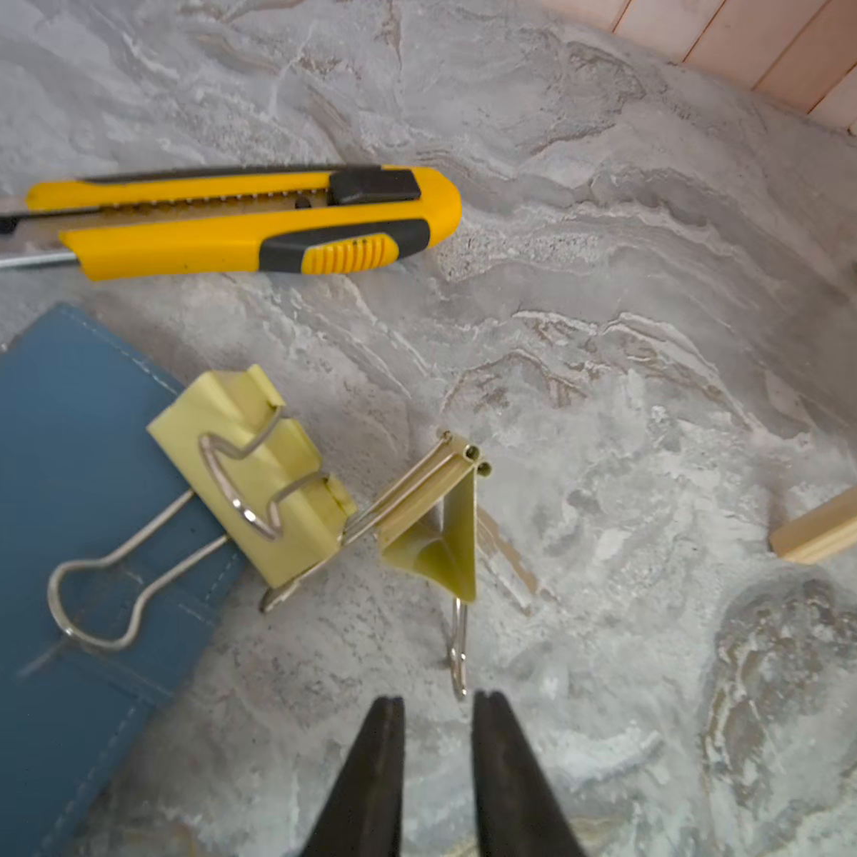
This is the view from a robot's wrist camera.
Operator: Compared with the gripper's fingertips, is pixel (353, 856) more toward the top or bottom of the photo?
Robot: Bottom
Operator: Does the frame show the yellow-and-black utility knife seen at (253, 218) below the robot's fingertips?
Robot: No
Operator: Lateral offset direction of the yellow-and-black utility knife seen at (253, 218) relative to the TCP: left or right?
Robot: Left
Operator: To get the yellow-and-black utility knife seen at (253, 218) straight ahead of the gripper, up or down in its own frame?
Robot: Up
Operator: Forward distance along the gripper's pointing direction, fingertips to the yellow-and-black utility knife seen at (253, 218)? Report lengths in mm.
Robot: 98 mm
